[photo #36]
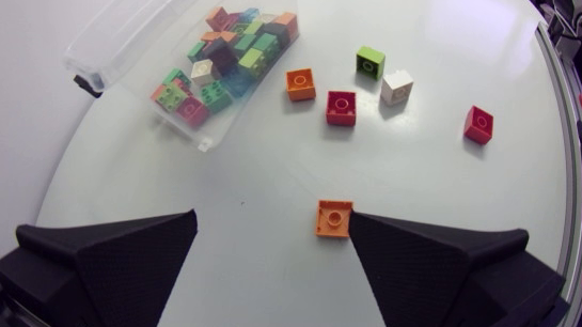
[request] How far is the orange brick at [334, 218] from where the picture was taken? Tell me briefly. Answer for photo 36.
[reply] Close to 21.2 cm.
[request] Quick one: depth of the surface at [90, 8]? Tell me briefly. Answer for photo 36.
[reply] Depth: 29.7 cm.
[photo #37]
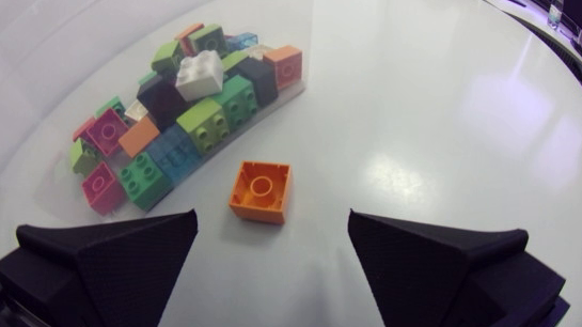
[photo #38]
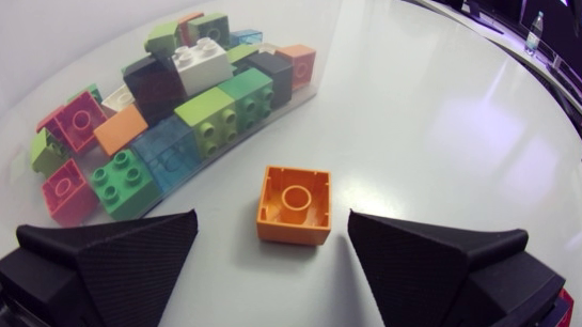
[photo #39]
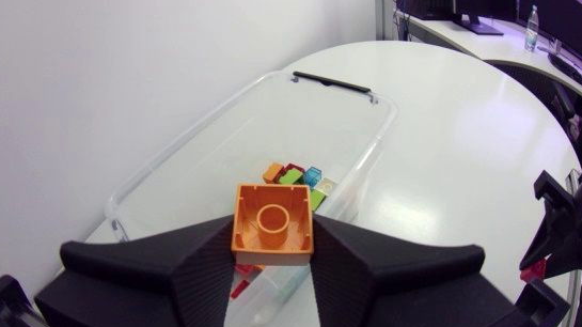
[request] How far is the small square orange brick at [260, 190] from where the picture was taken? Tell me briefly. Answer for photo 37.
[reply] Roughly 14.7 cm from the viewpoint.
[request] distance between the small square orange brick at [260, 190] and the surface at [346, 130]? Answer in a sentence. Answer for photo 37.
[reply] That's roughly 8.6 cm.
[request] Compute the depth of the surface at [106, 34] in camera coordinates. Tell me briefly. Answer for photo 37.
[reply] Depth: 7.0 cm.
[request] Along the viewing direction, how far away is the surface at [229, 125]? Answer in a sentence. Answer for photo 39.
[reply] That's 28.9 cm.
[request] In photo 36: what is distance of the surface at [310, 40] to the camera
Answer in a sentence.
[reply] I'd say 32.5 cm.
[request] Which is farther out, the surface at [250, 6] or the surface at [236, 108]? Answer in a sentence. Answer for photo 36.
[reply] The surface at [236, 108] is the farther one.
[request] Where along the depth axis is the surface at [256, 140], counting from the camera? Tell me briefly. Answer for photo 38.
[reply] 16.0 cm from the camera.
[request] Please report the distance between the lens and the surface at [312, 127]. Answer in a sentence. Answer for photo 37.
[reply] It's 19.2 cm away.
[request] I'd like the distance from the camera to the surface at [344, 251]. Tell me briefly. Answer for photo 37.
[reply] Roughly 13.5 cm.
